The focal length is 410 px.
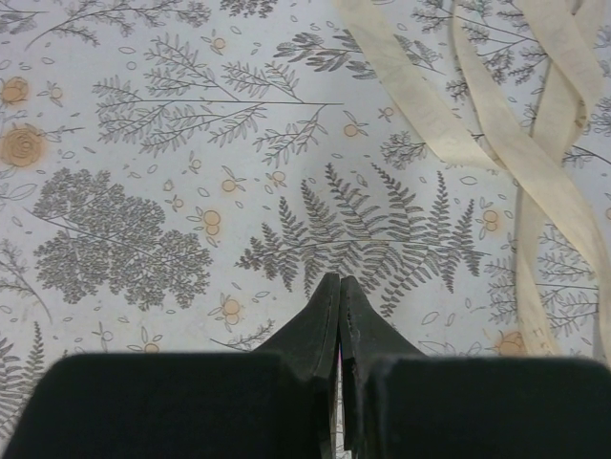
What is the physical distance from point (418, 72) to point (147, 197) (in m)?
0.197

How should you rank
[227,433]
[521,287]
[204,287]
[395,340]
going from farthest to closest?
[204,287], [521,287], [395,340], [227,433]

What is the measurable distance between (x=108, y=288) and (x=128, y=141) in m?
0.099

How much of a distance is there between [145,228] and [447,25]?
0.789 ft

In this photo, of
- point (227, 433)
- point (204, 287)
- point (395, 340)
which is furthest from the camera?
point (204, 287)

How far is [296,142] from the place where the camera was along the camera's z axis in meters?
0.274

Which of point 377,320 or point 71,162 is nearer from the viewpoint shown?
point 377,320

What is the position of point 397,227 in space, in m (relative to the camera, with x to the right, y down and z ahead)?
(0.060, -0.002, 0.263)

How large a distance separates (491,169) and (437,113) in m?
0.050

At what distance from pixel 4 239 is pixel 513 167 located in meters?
0.338

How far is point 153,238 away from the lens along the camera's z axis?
284 millimetres

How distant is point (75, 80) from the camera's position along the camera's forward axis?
29.6 centimetres

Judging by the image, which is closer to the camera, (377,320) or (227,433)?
(227,433)

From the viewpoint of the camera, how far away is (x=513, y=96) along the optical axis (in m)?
0.257

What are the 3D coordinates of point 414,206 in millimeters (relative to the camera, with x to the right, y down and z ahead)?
(71, -15, 262)

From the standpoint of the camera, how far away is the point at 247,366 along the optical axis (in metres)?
0.034

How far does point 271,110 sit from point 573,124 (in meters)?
0.194

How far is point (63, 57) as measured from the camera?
298mm

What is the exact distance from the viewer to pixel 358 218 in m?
0.267

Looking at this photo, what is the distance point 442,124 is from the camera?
0.250 m

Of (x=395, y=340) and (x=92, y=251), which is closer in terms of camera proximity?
(x=395, y=340)

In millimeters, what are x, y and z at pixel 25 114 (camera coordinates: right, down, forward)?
(-191, -79, 300)

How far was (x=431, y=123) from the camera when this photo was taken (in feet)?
0.830
